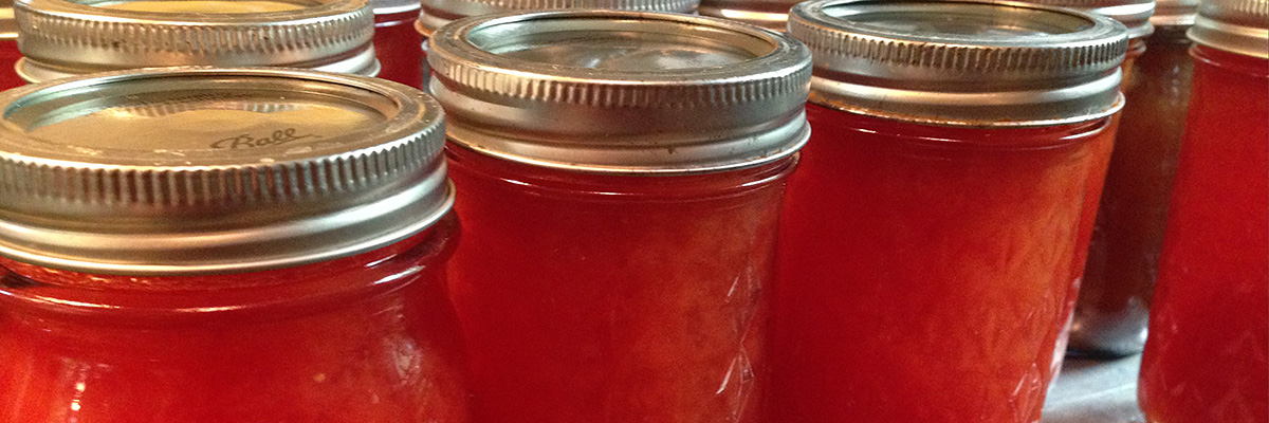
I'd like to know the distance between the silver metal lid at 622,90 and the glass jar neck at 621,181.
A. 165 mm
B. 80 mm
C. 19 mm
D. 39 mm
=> C
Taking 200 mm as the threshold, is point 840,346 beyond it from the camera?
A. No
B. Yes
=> B
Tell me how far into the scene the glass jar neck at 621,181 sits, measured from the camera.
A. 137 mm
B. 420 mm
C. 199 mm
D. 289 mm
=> D
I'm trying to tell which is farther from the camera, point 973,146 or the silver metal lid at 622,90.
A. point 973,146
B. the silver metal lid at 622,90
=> A
